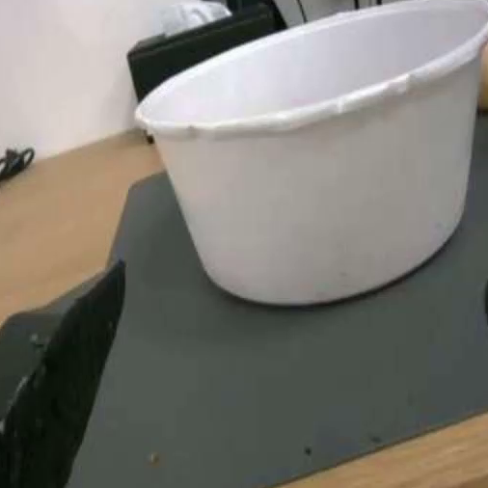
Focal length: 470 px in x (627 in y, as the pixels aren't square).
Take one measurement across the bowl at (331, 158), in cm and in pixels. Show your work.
Actual size ≈ 16.9 cm
Edge pixels: (182, 210), (475, 109)
Size in the image = √((475 − 182)² + (210 − 109)²) = 310 px
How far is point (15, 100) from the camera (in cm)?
73.1
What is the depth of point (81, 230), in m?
0.469
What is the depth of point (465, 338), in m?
0.223
